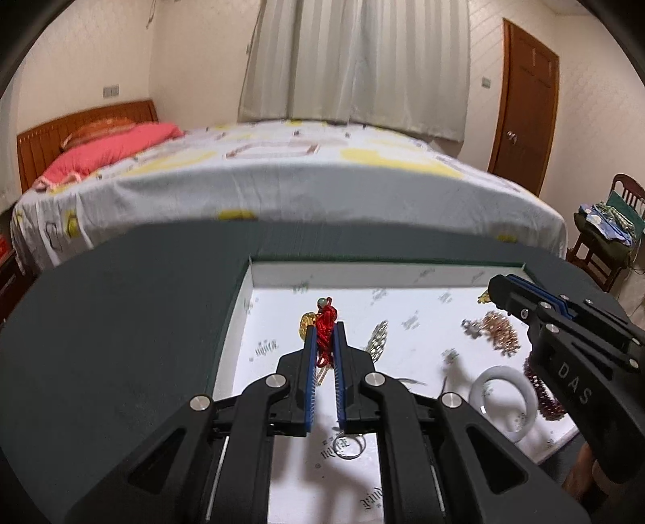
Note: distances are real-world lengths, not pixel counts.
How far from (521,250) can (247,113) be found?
176.3 cm

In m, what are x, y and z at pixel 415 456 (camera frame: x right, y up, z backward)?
(0.021, -0.044, -0.043)

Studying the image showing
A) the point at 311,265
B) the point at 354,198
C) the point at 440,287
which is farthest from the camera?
the point at 354,198

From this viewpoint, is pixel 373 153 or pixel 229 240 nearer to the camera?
pixel 229 240

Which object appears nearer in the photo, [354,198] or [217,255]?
[217,255]

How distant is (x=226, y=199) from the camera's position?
41.1 centimetres

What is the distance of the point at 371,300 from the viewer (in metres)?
0.227

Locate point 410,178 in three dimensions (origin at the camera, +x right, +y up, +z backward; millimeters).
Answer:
(152, 165, -400)

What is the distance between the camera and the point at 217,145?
65.3 centimetres

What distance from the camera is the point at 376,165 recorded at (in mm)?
402

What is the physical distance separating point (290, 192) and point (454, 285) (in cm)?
30.2

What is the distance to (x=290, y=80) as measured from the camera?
1.290 metres

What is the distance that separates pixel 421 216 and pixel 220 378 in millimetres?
408

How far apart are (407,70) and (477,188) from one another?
146.9cm

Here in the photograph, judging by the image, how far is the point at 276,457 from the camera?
113 mm

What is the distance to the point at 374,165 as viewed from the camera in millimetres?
404

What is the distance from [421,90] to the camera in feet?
4.194
